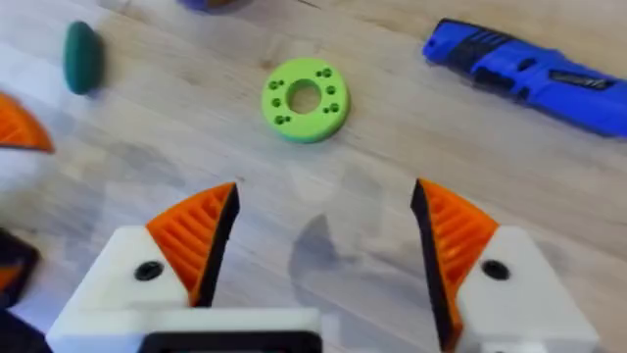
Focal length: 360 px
Ignore everything else; how wide is the lime-green disc?
=> Roughly 8.9 centimeters.
Please, the length of the dark teal vegetable?
=> Roughly 8.5 centimeters.
If I'm looking through this camera, how far away is the lime-green disc?
=> Roughly 36.9 centimeters.
